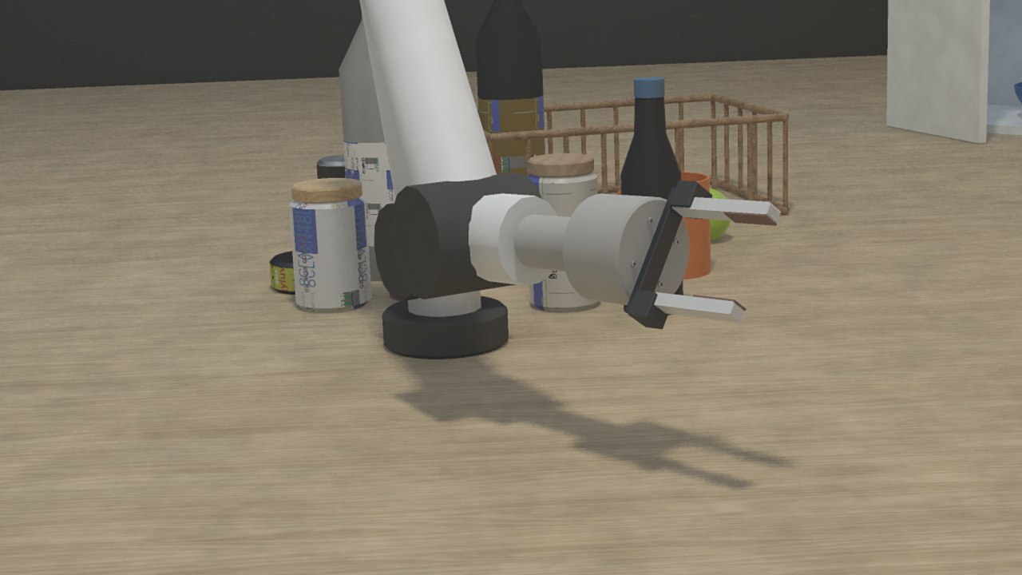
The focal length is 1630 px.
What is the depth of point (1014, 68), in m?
2.987
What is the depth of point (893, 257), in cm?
183.7
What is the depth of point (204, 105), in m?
3.684
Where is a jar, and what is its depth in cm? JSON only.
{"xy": [330, 245], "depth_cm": 166.1}
